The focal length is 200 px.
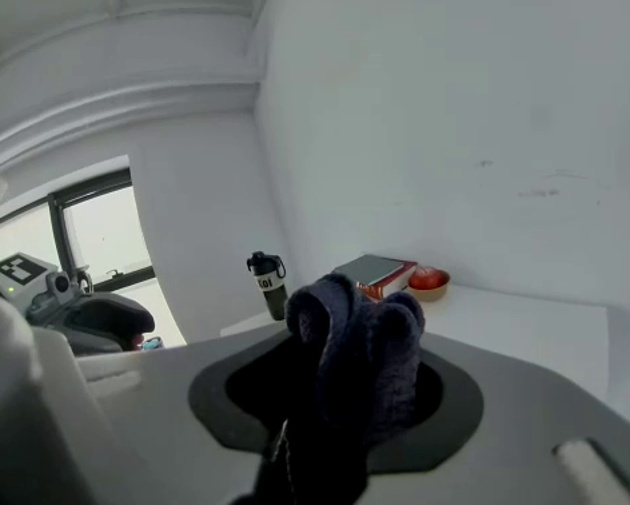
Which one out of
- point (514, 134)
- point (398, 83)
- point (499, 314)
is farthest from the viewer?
point (398, 83)

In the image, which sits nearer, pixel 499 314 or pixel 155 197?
pixel 499 314

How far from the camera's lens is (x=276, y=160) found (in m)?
1.342

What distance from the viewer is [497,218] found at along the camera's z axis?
0.341 meters

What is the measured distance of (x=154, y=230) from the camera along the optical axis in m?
1.325

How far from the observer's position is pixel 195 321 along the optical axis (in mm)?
1514

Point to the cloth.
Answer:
(359, 345)

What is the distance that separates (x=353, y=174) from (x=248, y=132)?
1.276 meters

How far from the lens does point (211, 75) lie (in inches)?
39.17

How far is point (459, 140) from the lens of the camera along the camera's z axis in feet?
1.142

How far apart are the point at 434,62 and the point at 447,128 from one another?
0.176 metres

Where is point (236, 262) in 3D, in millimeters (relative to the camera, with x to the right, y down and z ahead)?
(-621, 87, 1587)

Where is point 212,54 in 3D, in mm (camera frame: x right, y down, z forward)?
(-931, -1610, 1149)

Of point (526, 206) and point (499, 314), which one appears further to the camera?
point (499, 314)

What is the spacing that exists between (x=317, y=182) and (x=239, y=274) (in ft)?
3.368

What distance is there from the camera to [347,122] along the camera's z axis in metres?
0.641

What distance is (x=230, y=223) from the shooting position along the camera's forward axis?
154.0cm

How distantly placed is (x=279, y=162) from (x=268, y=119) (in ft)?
1.098
